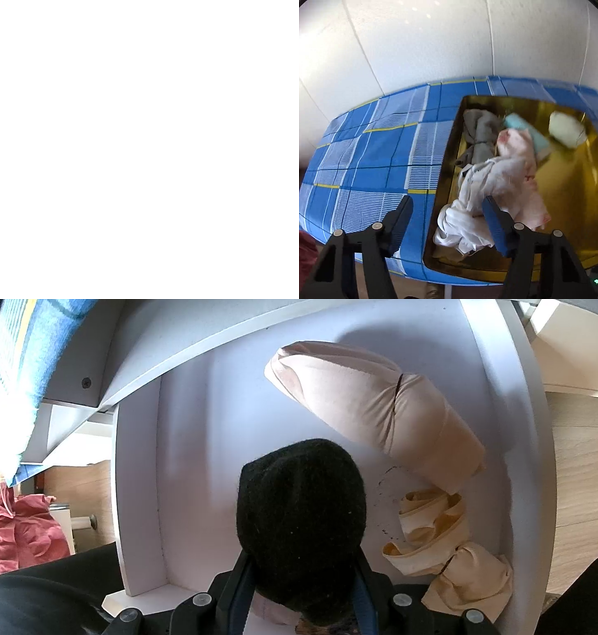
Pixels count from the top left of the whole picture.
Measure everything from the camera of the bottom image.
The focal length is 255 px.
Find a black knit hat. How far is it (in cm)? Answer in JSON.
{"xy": [302, 509], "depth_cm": 9.7}
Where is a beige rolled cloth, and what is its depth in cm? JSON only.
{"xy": [380, 414], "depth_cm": 15.8}
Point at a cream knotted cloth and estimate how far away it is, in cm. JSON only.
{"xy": [442, 547], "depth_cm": 16.0}
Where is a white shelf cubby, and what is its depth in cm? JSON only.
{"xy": [208, 452], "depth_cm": 27.8}
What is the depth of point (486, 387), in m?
0.173
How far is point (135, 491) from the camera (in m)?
0.283
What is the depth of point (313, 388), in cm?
17.2
